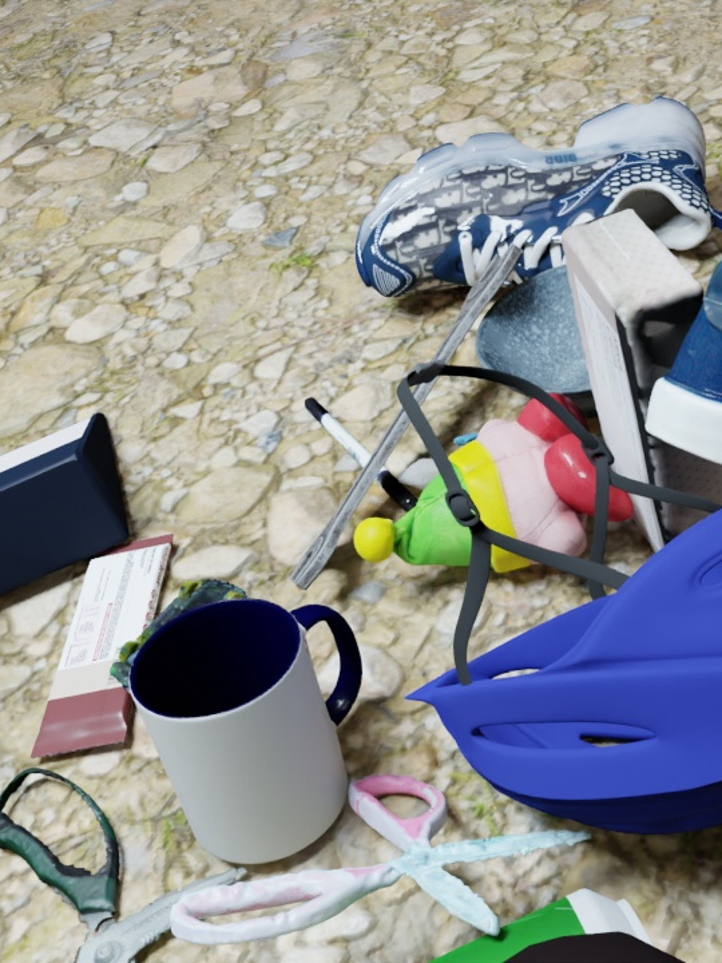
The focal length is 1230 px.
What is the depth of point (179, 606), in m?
0.671
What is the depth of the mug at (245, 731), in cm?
58.2
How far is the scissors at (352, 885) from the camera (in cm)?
50.5
